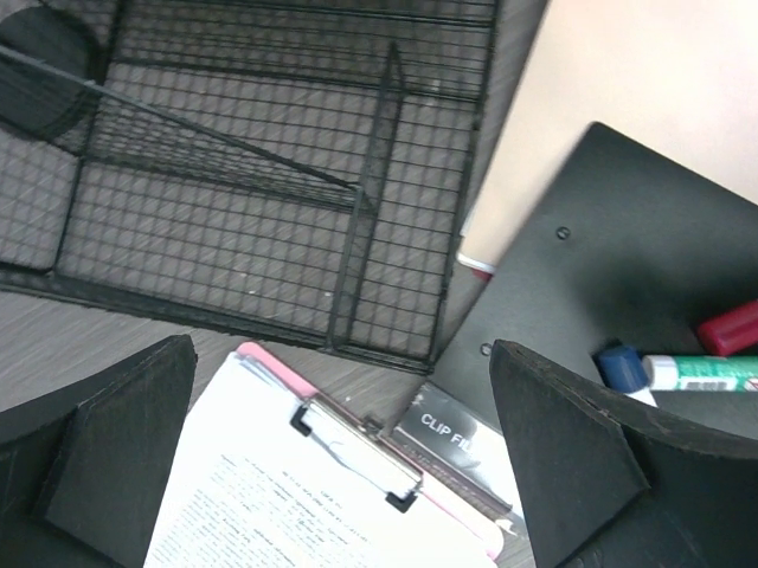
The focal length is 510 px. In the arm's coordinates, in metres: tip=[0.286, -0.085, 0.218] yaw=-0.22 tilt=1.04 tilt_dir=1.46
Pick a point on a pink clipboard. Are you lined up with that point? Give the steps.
Pink clipboard: pixel (438, 494)
Going straight down, the gripper lands at: (399, 357)
Gap right in the picture ~ 0.024 m
Gap up in the picture ~ -0.088 m
Picture right, in the arm's axes = (cos(yaw), sin(yaw)) = (cos(-0.22), sin(-0.22)) = (0.976, -0.218)
Picture up, in the arm's axes = (-sin(yaw), cos(yaw)) = (0.218, 0.976)
Move = gap right * picture right + gap up * picture up = 0.024 * (0.976, -0.218) + (-0.088) * (0.218, 0.976) = (0.004, -0.091) m
Goal = tip + move = (0.286, -0.085) + (0.004, -0.091) = (0.290, -0.176) m
Distance to move = sqrt(0.004**2 + (-0.091)**2) = 0.091 m
Lined up (within 0.02 m)? 0.091 >= 0.02, so no
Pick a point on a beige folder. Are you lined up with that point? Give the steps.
Beige folder: pixel (710, 76)
Going straight down, the gripper lands at: (399, 357)
Gap right in the picture ~ 0.199 m
Gap up in the picture ~ 0.172 m
Picture right, in the arm's axes = (cos(yaw), sin(yaw)) = (cos(-0.22), sin(-0.22)) = (0.976, -0.218)
Picture up, in the arm's axes = (-sin(yaw), cos(yaw)) = (0.218, 0.976)
Move = gap right * picture right + gap up * picture up = 0.199 * (0.976, -0.218) + 0.172 * (0.218, 0.976) = (0.232, 0.124) m
Goal = tip + move = (0.286, -0.085) + (0.232, 0.124) = (0.518, 0.039) m
Distance to move = sqrt(0.232**2 + 0.124**2) = 0.263 m
Lined up (within 0.02 m)? 0.263 >= 0.02, so no
